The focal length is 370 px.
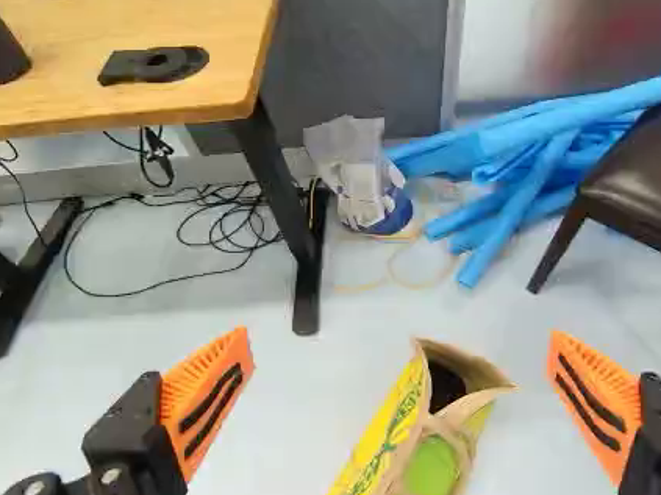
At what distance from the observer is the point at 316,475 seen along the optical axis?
851mm

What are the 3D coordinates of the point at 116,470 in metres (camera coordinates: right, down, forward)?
(-0.059, 0.063, 0.113)

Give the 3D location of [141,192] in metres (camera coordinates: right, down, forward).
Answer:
(-0.683, -0.199, 1.522)

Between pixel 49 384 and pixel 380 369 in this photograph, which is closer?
pixel 380 369

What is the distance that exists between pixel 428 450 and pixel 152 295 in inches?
37.29

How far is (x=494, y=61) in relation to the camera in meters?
1.050

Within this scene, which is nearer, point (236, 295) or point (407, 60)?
point (407, 60)

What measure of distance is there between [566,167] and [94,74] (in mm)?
1140

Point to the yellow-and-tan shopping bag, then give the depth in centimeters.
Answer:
(378, 461), 63.1 centimeters

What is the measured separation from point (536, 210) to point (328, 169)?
658 millimetres

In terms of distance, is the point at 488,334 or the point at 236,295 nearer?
the point at 488,334

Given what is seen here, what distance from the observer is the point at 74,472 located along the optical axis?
967mm

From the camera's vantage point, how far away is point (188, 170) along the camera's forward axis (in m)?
1.440

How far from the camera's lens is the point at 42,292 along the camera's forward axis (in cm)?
132.5

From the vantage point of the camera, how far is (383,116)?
3.933 ft

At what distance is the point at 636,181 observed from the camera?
24.73 inches

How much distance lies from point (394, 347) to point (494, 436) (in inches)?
12.90

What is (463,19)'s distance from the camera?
0.963m
